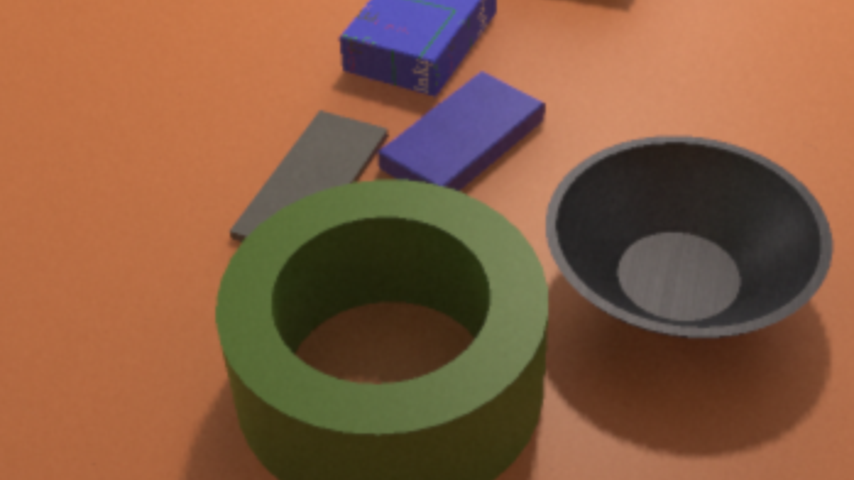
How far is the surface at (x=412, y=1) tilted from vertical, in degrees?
90°.
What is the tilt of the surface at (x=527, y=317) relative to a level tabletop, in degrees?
0°.
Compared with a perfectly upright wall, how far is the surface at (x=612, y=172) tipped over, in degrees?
39°.
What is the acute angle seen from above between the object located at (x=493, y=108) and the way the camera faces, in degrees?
43°.
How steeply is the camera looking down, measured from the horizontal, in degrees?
47°.
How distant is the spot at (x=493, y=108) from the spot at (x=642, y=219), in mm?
88 millimeters.
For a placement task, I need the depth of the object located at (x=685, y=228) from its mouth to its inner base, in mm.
26 millimeters.
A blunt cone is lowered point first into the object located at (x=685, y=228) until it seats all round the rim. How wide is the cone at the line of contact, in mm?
94 millimeters.
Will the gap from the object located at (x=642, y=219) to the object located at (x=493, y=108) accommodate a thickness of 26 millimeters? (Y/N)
Y.
